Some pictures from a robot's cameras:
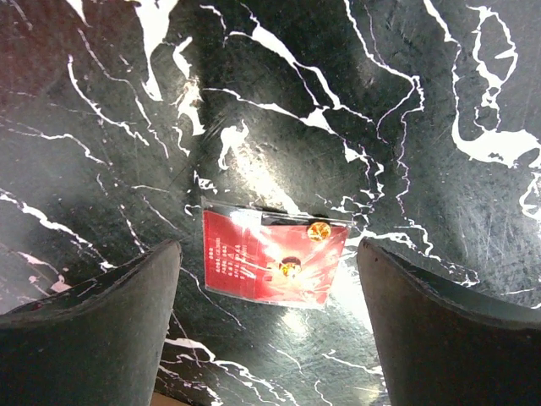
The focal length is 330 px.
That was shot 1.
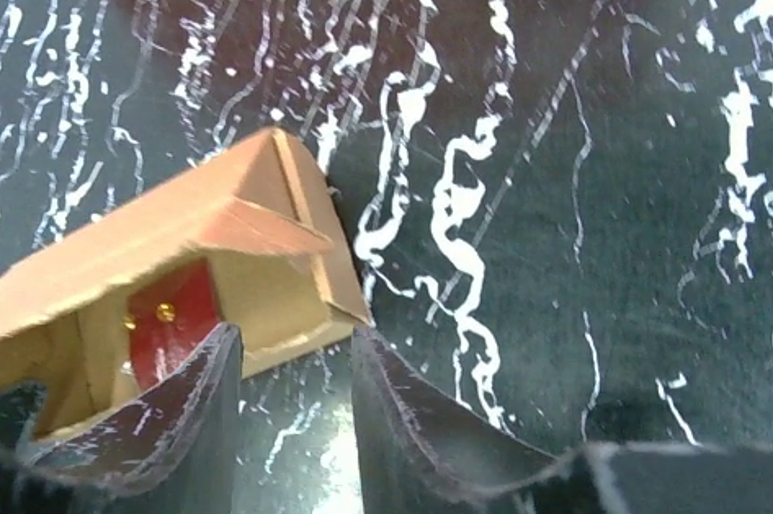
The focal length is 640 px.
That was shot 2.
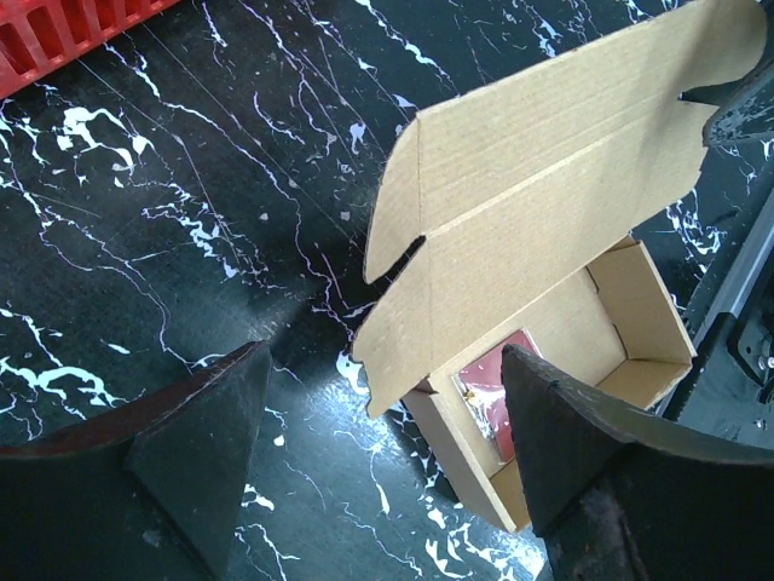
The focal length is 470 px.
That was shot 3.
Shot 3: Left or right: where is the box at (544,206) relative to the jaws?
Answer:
From what I can see, right.
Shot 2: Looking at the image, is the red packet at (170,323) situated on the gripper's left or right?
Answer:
My answer: left.
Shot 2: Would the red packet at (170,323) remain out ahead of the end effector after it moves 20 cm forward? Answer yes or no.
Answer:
No
